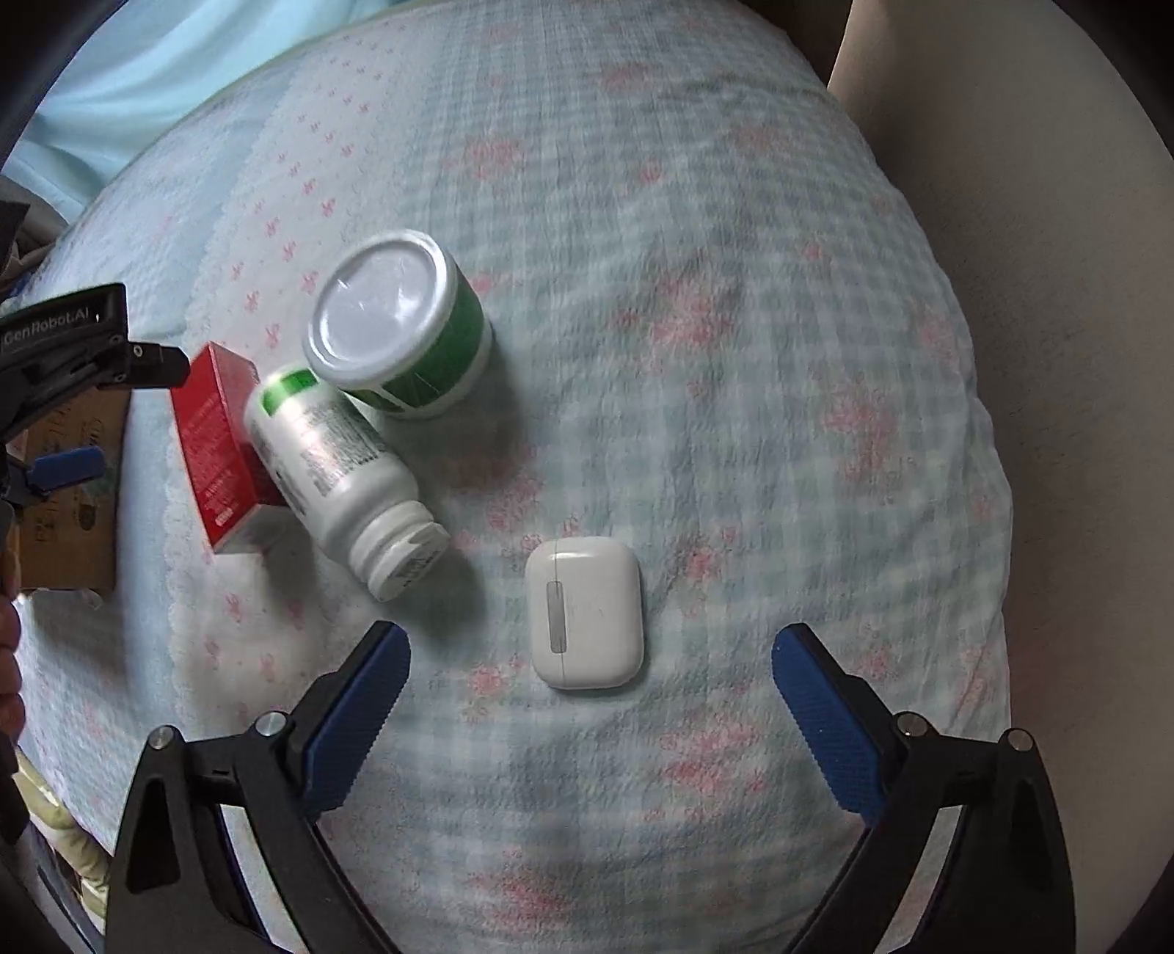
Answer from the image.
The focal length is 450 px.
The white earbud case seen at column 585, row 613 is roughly 0.04 m across.
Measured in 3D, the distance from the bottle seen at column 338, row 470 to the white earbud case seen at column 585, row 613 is 0.10 m.
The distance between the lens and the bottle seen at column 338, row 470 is 0.14 m.
